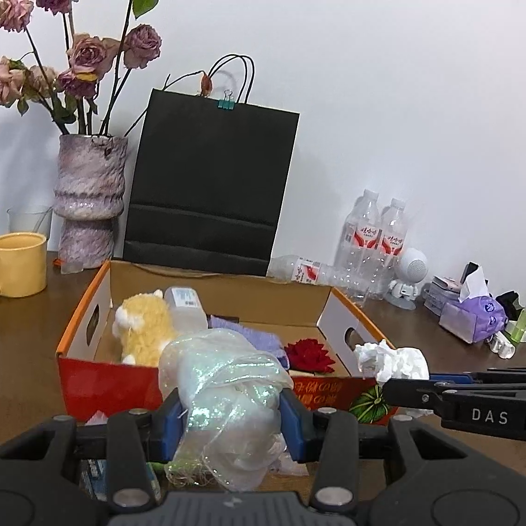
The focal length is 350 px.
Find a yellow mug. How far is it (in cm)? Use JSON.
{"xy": [16, 256], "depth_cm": 42.1}
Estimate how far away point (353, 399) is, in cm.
30.4
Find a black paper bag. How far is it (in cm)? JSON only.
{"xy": [211, 168], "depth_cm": 53.5}
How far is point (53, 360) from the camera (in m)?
0.345
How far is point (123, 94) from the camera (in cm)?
55.0
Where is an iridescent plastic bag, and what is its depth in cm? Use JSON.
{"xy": [230, 384], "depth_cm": 13.5}
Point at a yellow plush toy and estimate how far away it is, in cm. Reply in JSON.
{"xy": [142, 325], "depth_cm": 30.8}
